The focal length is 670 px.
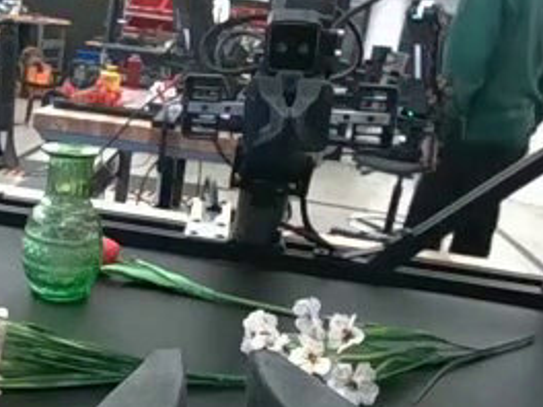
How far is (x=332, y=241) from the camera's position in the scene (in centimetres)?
83.8

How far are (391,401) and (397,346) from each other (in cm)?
8.1

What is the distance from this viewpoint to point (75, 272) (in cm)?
57.3

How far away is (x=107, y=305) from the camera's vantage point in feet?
1.964

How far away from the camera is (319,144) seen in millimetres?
591

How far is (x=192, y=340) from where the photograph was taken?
55.7cm

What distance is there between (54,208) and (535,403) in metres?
0.428

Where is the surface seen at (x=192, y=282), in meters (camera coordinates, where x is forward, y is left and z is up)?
(0.662, 0.080, -0.079)

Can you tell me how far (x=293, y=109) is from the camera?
1.860 feet

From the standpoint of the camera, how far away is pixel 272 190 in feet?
2.511

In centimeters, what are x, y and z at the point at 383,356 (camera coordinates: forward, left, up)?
(55.0, -8.9, -12.4)

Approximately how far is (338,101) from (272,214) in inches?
7.92

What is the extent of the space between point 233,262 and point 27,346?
0.354 meters

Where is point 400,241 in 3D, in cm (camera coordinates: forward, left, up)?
(78.5, -14.1, -4.5)

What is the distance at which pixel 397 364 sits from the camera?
0.563m

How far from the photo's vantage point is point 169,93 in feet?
2.061
